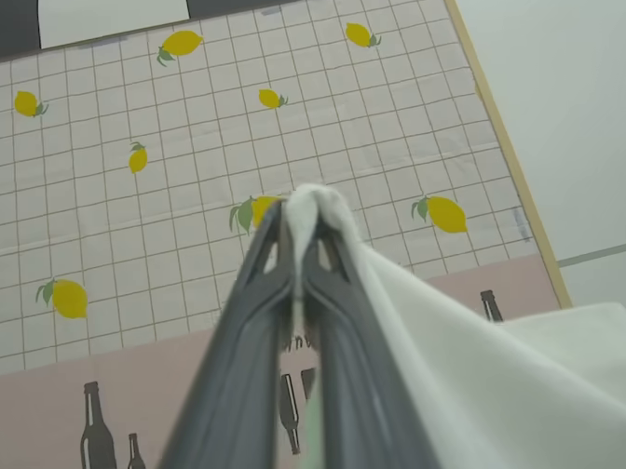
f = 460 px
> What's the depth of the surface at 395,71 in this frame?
The depth is 0.606 m.
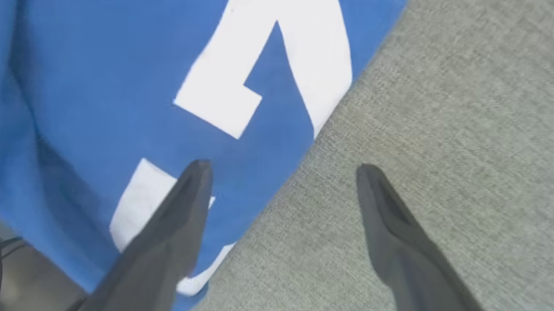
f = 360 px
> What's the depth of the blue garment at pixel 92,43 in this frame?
The depth is 0.123 m.
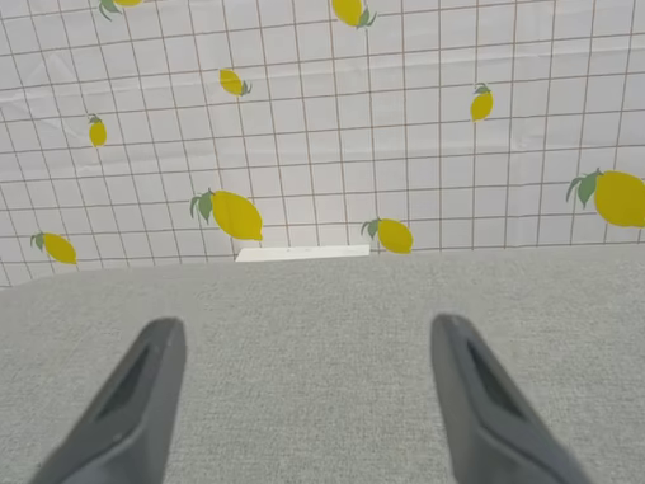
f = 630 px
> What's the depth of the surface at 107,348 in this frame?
The depth is 0.396 m.
